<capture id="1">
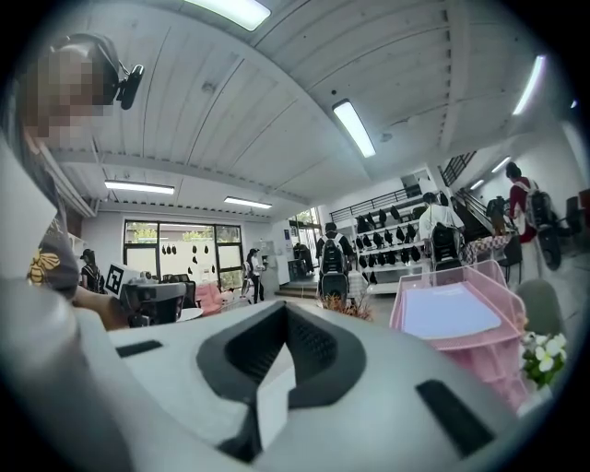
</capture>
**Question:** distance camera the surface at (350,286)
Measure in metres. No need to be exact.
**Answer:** 2.0 meters.

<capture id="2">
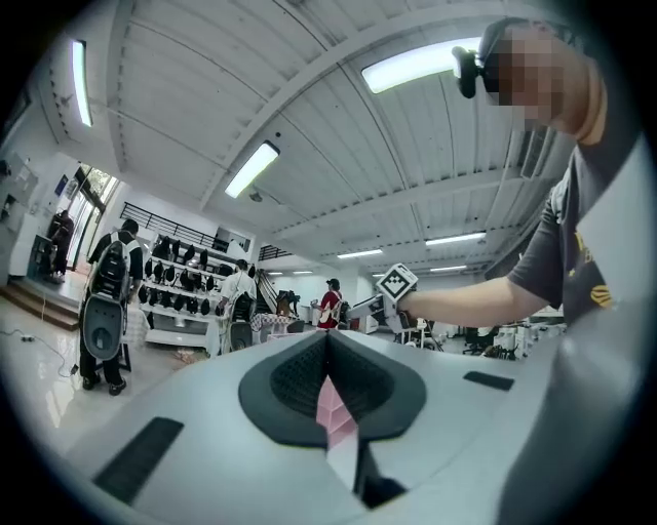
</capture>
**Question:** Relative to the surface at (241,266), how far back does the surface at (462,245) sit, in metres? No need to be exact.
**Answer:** 1.2 meters.

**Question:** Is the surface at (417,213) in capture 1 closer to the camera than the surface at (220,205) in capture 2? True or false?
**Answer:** True.

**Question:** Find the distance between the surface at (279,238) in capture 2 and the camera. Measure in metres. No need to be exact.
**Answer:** 3.9 meters.

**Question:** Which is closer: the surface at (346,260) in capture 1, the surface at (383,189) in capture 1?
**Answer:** The surface at (346,260) in capture 1.

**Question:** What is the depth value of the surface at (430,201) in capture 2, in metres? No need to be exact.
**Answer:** 2.2 meters.

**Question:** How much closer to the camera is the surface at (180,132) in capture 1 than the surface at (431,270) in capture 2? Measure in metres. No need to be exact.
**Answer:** 3.4 meters.

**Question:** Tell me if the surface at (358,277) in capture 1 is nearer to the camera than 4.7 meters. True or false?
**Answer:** True.

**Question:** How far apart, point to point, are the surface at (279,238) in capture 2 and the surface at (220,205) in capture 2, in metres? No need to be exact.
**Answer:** 1.6 meters.

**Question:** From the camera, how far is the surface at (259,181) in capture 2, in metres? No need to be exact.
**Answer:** 2.2 meters.

